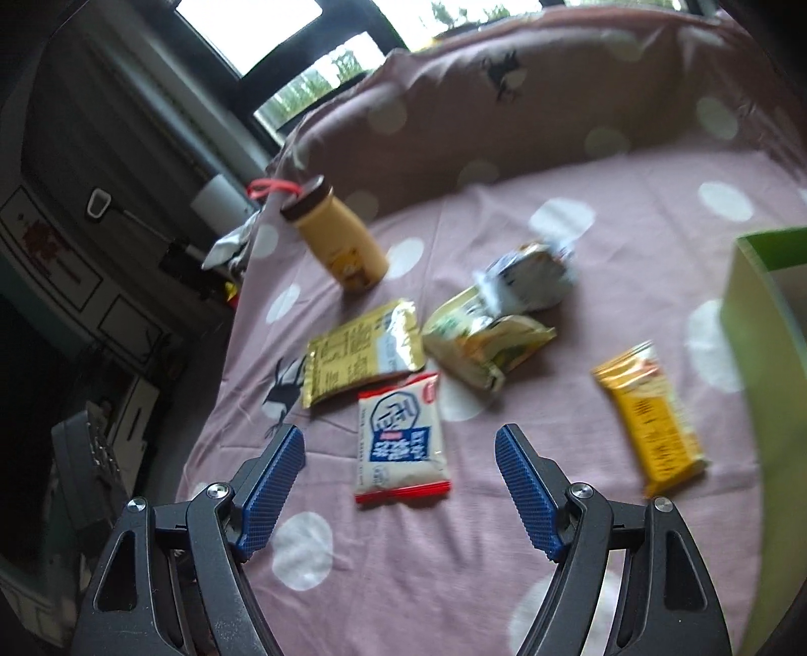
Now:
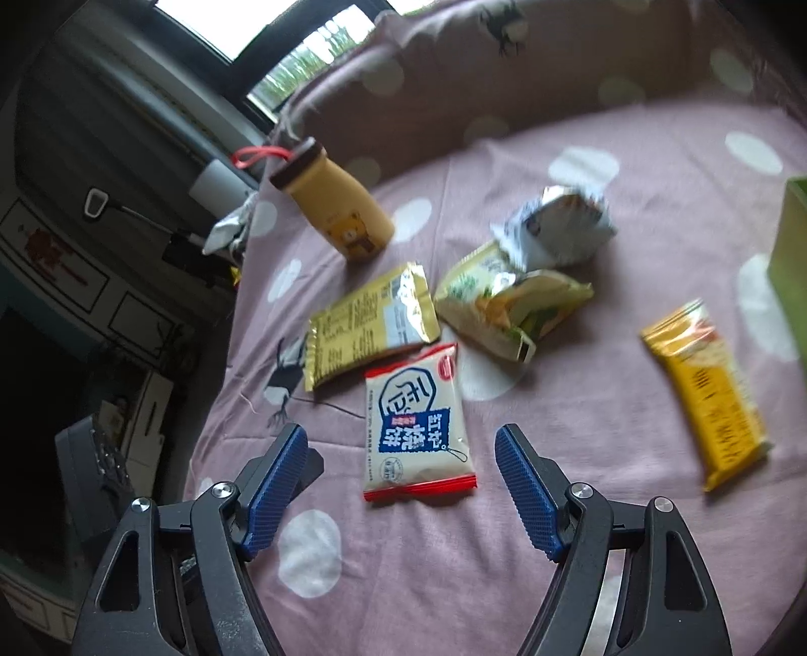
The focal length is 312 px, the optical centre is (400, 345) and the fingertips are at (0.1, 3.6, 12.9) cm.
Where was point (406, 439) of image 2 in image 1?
[393, 451]
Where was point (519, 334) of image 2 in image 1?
[490, 368]
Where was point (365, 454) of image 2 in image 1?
[357, 463]
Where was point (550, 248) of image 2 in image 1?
[521, 296]
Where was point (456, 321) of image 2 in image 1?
[439, 354]
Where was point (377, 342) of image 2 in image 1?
[370, 368]
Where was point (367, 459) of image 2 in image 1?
[358, 467]
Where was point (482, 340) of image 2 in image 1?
[460, 371]
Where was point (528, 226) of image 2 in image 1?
[504, 276]
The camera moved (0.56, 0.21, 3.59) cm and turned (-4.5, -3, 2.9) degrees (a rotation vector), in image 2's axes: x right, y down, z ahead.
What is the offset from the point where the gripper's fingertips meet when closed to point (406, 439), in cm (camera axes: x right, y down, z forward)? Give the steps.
Match in image 1: (393, 451)
Lens distortion: too large to triangulate
Estimated depth ≈ 17.3 cm
Right of the camera ≈ 0.3 cm
Down from the camera ≈ 5.4 cm
From the fingertips = (right, down, depth) - fingertips = (0.3, 5.4, 17.3) - (0.1, 3.6, 12.9) = (0.2, 1.8, 4.4) cm
Between the fingers? no
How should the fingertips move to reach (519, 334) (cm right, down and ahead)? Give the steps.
Match in image 1: (490, 368)
Lens distortion: too large to triangulate
Estimated depth ≈ 15.2 cm
Right of the camera ≈ 6.1 cm
Down from the camera ≈ -0.6 cm
From the fingertips = (right, down, depth) - fingertips = (6.1, -0.6, 15.2) - (0.1, 3.6, 12.9) = (6.0, -4.2, 2.3) cm
Between the fingers? no
